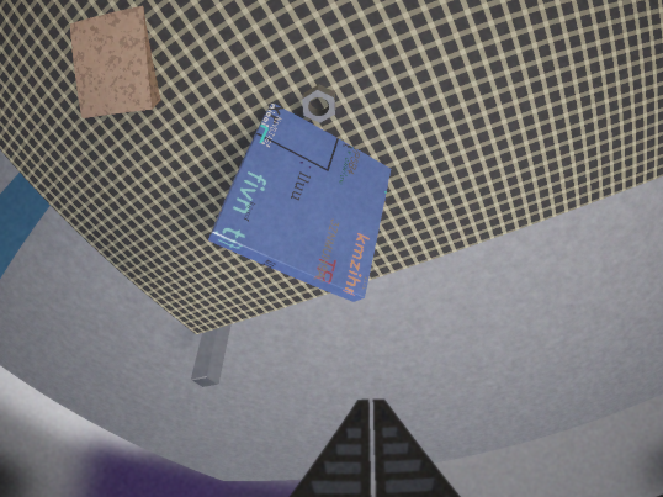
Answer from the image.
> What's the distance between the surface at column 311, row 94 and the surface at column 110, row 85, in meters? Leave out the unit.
0.13
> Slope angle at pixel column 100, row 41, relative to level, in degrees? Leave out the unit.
12
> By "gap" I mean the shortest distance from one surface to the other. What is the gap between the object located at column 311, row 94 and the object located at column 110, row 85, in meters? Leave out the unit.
0.10
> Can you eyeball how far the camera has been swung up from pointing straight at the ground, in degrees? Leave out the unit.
45
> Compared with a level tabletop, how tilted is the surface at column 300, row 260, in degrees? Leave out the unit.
68
